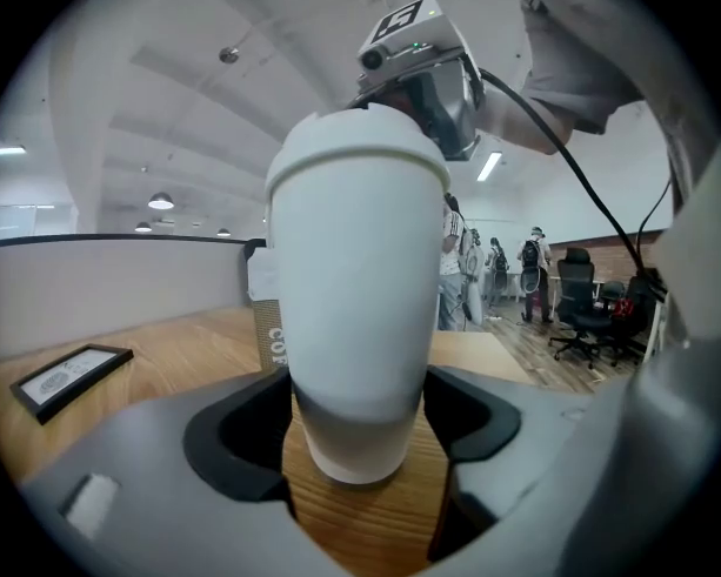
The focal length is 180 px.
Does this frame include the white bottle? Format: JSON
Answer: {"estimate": true}
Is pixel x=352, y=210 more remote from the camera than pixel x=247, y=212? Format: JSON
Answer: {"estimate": false}
